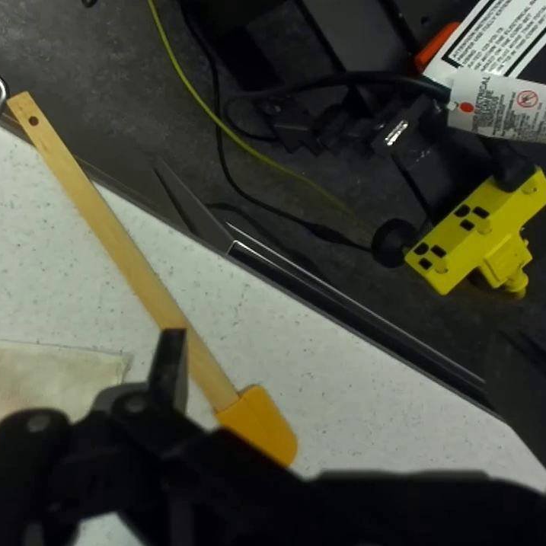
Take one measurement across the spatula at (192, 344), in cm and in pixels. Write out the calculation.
Real span: about 26.3 cm
Opposite edges: (25, 134), (288, 464)
Span in pixels = sqrt((288 - 25)^2 + (464 - 134)^2) = 422 px
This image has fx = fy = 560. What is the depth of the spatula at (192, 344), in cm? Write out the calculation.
Depth = focal length * real span / span in pixels = 560 * 26.3 / 422 = 34.9 cm
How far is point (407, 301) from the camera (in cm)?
123.3
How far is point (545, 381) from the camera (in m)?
0.130
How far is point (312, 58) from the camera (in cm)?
111.7
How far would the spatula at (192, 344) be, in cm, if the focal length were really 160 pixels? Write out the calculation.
Depth = focal length * real span / span in pixels = 160 * 26.3 / 422 = 10.0 cm
